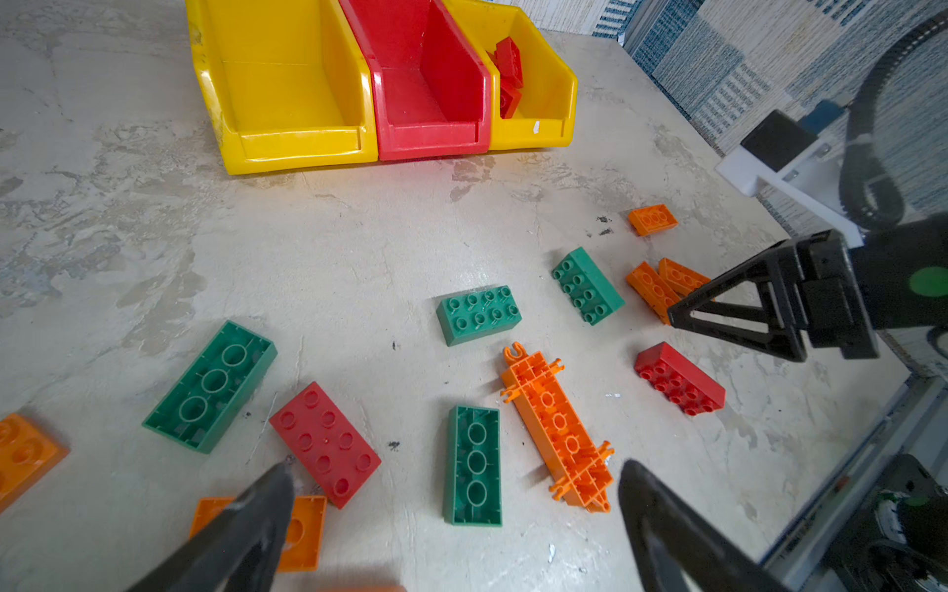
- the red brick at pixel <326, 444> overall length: 65 mm
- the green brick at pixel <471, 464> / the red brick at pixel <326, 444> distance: 93 mm
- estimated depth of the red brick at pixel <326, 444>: 198 mm
